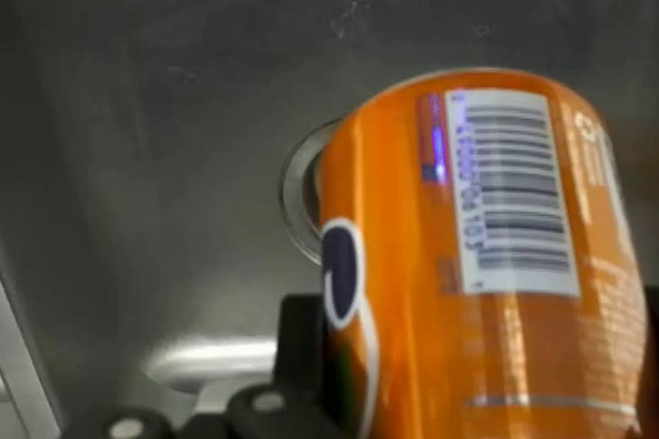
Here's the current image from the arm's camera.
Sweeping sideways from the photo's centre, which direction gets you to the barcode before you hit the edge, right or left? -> Right
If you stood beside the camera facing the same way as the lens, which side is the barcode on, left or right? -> Right
